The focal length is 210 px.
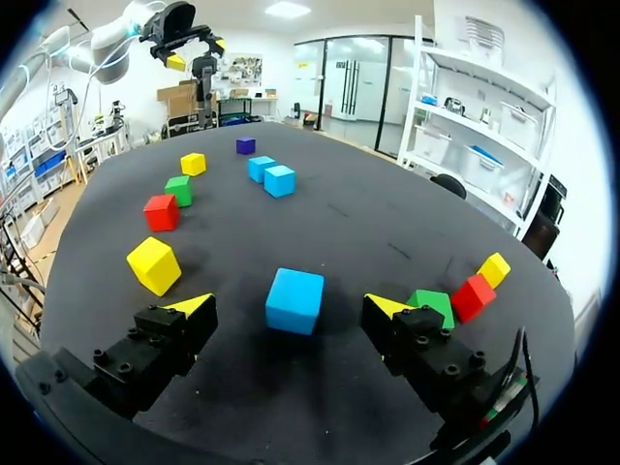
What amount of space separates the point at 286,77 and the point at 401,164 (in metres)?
4.219

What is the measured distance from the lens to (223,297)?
13.8 centimetres

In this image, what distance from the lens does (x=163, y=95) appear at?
2.549 m

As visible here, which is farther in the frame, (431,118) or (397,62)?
(397,62)

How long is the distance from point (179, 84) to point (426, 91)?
3.927 metres

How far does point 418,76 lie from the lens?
975 millimetres

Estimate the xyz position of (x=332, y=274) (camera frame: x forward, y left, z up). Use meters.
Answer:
(0.165, -0.031, -0.042)

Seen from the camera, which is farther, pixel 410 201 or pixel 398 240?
pixel 410 201

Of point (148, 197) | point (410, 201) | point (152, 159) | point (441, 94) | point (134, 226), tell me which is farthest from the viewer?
point (441, 94)

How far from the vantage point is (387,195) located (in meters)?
0.294

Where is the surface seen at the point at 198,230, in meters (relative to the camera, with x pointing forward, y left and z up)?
(0.198, 0.102, -0.006)

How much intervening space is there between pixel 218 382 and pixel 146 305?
83 mm

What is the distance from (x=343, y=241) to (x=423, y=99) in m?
1.493

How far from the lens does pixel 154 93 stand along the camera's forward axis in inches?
98.72

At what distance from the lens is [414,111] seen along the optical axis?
113.9 cm

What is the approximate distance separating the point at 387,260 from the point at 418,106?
148.1 centimetres

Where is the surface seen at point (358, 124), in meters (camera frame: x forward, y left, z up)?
(3.462, -1.211, 1.925)

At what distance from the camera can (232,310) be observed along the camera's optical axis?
0.131 m

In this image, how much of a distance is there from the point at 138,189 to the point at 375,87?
3.899 metres

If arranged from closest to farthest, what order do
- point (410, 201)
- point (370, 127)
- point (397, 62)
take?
point (410, 201) → point (397, 62) → point (370, 127)

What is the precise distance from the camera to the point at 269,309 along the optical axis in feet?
0.352

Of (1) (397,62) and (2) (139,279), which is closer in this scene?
(2) (139,279)

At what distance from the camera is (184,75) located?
266.7cm
